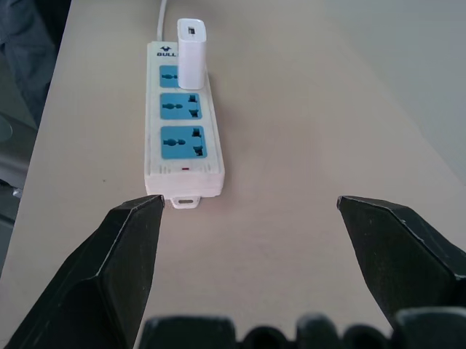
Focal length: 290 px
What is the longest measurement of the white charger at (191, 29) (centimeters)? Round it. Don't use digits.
Six centimetres
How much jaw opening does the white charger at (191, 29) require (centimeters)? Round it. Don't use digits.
Two centimetres
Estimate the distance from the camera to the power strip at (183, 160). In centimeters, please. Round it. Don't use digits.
Twenty-one centimetres
